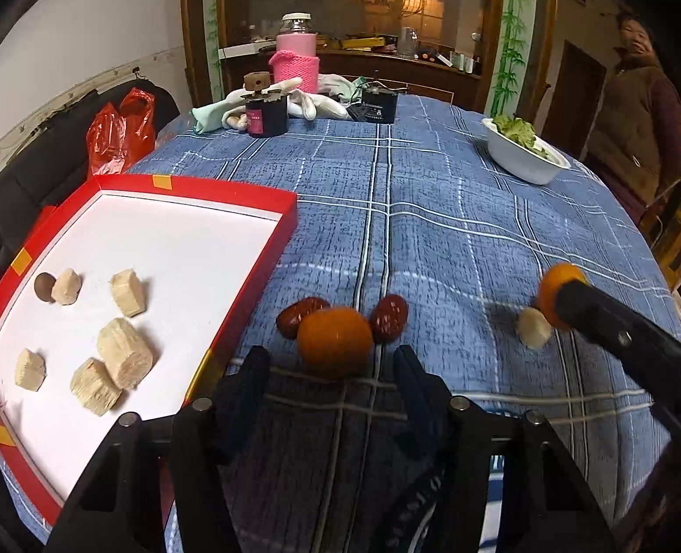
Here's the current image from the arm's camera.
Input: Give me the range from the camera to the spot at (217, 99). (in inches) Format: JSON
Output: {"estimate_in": 48.9}
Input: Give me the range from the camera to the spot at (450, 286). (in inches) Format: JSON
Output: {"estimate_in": 6.6}
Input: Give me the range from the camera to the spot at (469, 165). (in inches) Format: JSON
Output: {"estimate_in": 11.5}
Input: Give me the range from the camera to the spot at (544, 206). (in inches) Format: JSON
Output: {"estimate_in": 10.2}
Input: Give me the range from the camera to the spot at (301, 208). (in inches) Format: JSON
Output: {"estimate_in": 8.3}
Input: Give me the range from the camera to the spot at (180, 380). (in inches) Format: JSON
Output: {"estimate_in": 4.4}
